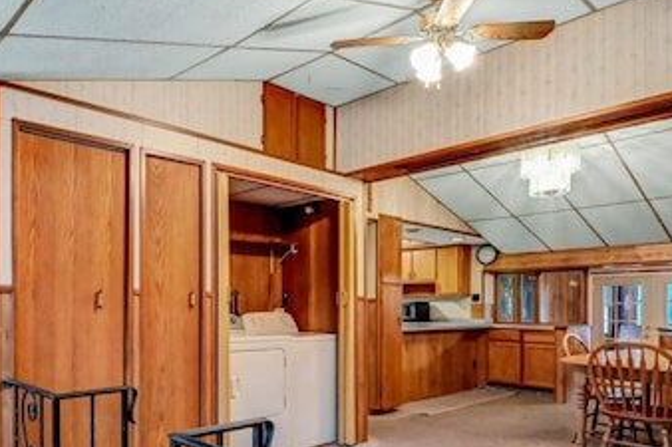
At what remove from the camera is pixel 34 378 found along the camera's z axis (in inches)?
87.6

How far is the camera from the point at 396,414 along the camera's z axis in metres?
5.55

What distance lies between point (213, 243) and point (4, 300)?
52.7 inches

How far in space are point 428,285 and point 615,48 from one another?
17.7 feet

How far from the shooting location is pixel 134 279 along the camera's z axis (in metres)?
2.72

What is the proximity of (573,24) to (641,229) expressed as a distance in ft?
12.8

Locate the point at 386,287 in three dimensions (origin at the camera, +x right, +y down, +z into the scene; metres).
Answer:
(0.45, 0.66, 5.48)

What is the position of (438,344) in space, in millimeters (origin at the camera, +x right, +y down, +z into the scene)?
(1182, 1529, 6827)

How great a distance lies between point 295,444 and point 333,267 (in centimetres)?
139

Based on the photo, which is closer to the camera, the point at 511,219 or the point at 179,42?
the point at 179,42

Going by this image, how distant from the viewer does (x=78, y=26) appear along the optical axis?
198 cm

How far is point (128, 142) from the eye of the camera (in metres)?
2.83

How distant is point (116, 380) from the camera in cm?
259

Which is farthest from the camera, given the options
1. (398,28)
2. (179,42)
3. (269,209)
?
(269,209)

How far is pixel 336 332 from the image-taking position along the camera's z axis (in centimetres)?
420

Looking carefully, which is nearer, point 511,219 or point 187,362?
point 187,362

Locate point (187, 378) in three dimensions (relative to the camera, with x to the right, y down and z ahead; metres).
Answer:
(-0.88, 0.92, 2.97)

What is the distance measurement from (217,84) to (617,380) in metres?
3.26

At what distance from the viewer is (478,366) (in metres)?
7.61

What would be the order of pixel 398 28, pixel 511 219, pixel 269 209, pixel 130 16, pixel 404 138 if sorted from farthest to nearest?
pixel 511 219
pixel 269 209
pixel 404 138
pixel 398 28
pixel 130 16

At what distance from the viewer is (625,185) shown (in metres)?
5.93

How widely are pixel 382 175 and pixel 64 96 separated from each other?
2.44 metres

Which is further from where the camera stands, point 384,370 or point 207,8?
point 384,370
